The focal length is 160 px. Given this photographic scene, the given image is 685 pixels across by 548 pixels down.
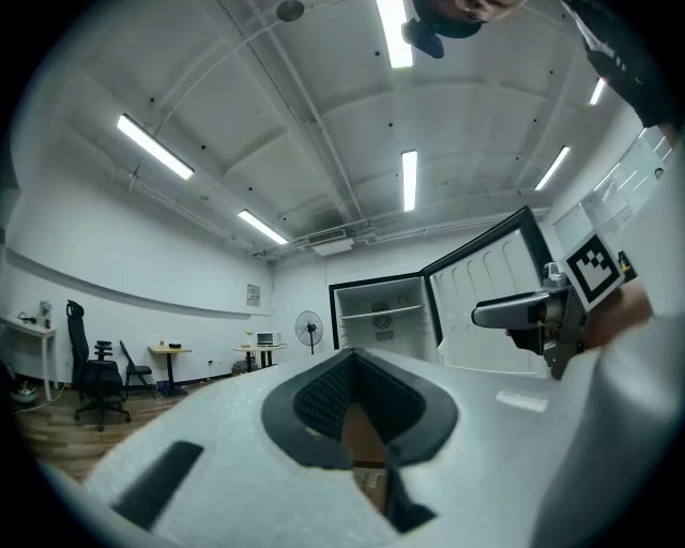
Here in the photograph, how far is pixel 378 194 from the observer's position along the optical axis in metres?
3.21

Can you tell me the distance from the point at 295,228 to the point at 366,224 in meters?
1.75

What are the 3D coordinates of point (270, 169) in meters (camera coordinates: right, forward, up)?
(-1.234, 2.245, 1.690)

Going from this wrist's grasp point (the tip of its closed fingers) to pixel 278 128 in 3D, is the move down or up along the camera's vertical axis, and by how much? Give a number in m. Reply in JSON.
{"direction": "up", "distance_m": 1.998}

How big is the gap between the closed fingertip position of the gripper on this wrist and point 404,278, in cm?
57.1

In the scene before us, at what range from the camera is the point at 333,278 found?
4.04m

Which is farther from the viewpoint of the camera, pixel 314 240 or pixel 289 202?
pixel 314 240

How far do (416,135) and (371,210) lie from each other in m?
1.89

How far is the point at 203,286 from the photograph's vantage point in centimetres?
257.8

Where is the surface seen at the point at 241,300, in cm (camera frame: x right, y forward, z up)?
(-249.4, 344.9, -66.3)

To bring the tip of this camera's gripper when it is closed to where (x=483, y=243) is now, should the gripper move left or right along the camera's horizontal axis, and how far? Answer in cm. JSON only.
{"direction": "right", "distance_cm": 36.1}

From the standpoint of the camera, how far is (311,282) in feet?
13.74

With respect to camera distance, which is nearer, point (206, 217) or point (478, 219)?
point (206, 217)

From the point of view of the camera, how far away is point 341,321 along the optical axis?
0.67 meters

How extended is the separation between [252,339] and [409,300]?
9.759ft

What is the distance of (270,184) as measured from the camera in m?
2.52

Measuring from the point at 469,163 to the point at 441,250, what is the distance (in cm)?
204.3

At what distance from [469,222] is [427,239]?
1.03 m

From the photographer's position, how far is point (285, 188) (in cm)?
268.1

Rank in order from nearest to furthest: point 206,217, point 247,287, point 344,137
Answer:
point 344,137 < point 206,217 < point 247,287

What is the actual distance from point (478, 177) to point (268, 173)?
4.43m

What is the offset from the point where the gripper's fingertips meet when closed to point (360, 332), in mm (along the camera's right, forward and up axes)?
(66, 688, -254)

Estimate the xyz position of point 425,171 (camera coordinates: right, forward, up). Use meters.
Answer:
(1.599, 2.744, 2.027)

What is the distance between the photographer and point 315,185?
2743mm

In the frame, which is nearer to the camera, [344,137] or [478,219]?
[344,137]

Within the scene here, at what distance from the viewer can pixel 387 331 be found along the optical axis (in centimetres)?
77.5

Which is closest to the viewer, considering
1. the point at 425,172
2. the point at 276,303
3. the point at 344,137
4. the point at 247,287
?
the point at 344,137
